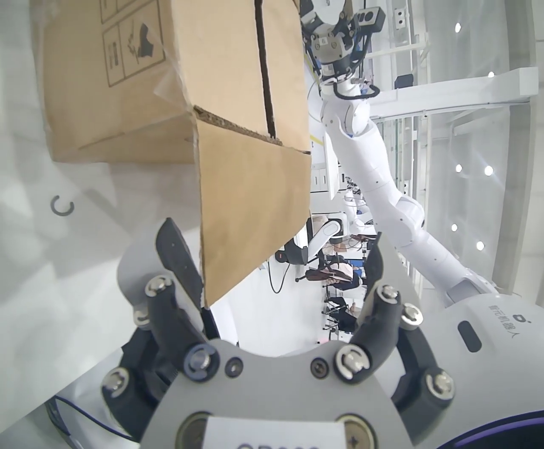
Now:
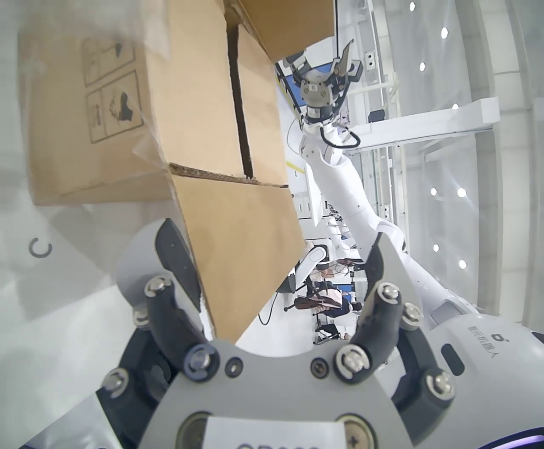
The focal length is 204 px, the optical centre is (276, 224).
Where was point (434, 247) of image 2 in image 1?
[452, 227]
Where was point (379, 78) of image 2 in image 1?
[409, 38]
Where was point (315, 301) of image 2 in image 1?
[326, 273]
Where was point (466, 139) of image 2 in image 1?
[499, 112]
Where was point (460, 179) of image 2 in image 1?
[488, 156]
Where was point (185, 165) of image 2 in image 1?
[210, 111]
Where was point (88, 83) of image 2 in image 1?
[104, 19]
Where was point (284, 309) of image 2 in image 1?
[296, 280]
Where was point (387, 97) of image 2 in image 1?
[417, 60]
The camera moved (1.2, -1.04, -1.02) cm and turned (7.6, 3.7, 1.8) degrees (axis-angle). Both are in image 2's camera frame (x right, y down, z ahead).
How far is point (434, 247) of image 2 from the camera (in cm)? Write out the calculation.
Same point in image 1: (452, 227)
Lens distortion: too large to triangulate
Depth by eye ≈ 595.8 cm
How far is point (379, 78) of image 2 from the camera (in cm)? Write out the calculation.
Same point in image 1: (409, 38)
Lens distortion: too large to triangulate
Depth by eye ≈ 518.2 cm
